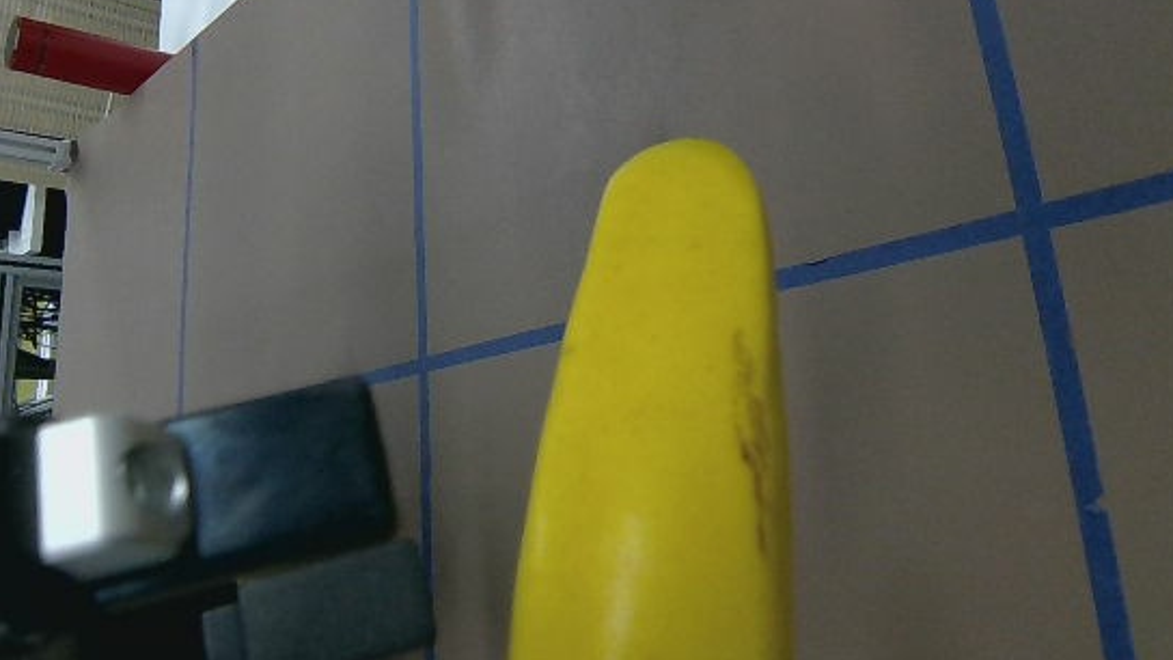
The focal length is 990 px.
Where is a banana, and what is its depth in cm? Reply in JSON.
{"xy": [650, 624], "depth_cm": 11.6}
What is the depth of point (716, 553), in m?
0.120
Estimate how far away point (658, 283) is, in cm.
14.6
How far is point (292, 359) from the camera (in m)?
0.792
